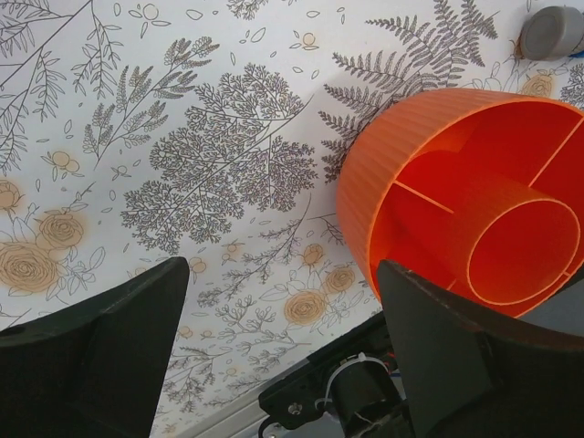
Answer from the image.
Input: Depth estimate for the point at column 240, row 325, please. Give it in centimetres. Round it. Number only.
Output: 32
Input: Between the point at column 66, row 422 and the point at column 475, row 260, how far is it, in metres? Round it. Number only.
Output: 0.22
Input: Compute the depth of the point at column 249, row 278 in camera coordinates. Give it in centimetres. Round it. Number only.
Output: 30
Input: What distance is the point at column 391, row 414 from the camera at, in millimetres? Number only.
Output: 275
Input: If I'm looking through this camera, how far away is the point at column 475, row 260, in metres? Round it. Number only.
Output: 0.22
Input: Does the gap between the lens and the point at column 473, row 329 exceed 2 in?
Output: Yes
